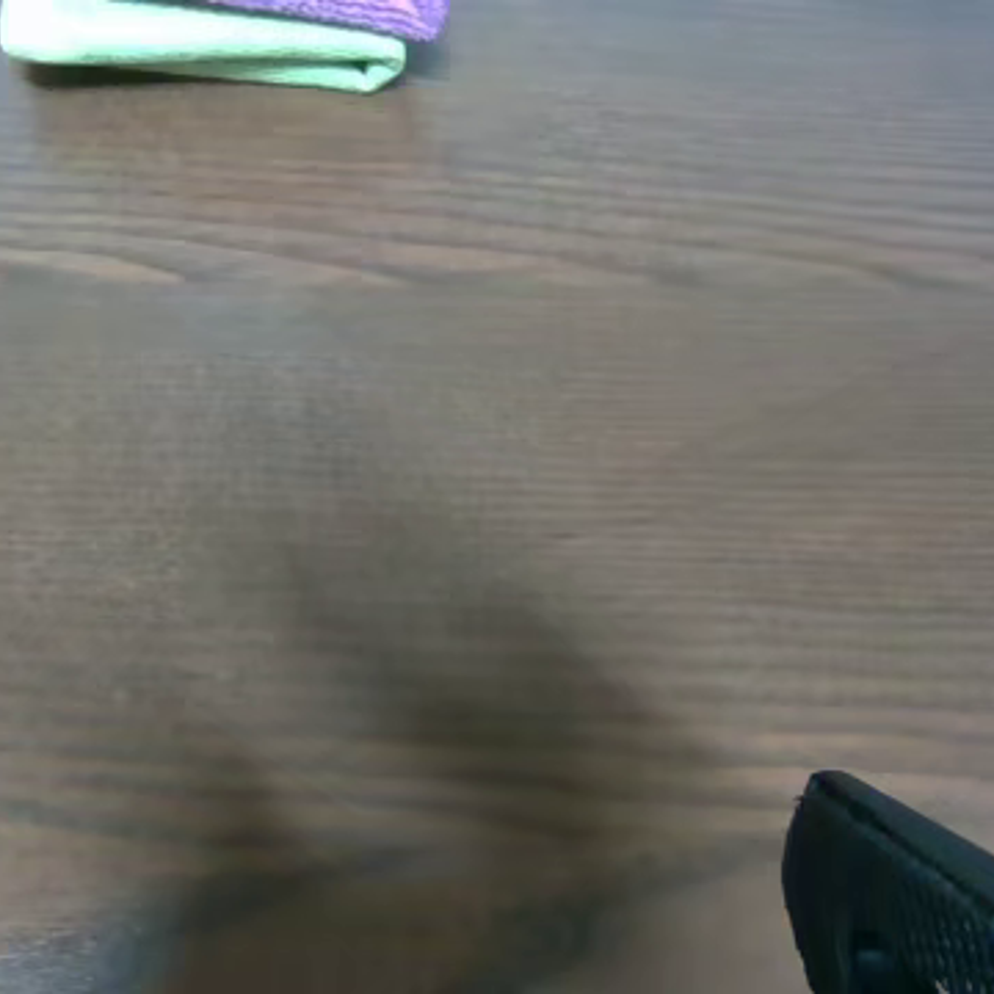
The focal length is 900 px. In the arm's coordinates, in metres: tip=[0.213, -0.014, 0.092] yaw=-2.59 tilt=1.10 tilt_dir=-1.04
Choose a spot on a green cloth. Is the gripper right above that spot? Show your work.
Green cloth: pixel (186, 51)
Spot straight below the gripper: (338, 976)
Error right in the image: about -0.067 m
Error up in the image: about 0.310 m
Image right, in the arm's axes = (cos(yaw), sin(yaw)) = (cos(-2.59), sin(-2.59)) = (-0.852, -0.524)
Image up, in the arm's axes = (-sin(yaw), cos(yaw)) = (0.524, -0.852)
Move = error right * image right + error up * image up = -0.067 * (-0.852, -0.524) + 0.310 * (0.524, -0.852) = (0.220, -0.229) m
New position = tip + move = (0.213, -0.014) + (0.220, -0.229) = (0.433, -0.243) m
Length of the move = sqrt(0.220^2 + (-0.229)^2) = 0.318 m
Lined up (within 0.02 m)? 0.318 >= 0.02, so no
